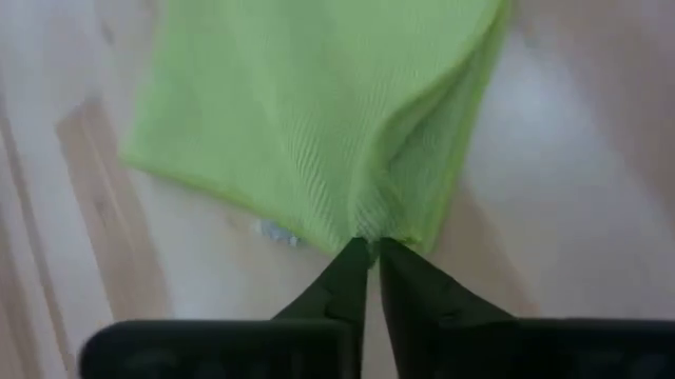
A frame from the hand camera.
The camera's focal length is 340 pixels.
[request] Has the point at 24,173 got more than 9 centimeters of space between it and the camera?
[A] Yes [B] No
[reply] [A]
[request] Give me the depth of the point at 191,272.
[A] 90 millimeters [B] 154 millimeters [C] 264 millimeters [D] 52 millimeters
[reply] [B]
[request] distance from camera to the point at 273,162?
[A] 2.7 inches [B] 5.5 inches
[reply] [B]
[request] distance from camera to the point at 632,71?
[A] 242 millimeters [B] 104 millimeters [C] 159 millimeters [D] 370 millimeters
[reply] [B]
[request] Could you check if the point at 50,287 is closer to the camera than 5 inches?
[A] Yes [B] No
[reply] [B]
